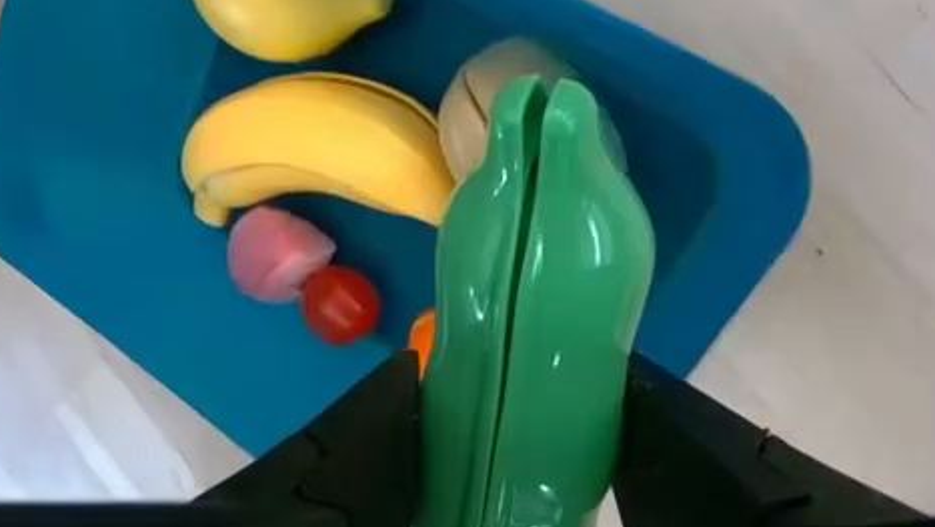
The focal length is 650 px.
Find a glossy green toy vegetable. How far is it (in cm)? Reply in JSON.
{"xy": [545, 241], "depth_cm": 7.2}
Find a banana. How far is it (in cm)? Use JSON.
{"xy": [319, 131], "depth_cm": 17.5}
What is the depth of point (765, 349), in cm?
17.2
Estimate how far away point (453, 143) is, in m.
0.151
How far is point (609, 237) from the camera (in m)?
0.073
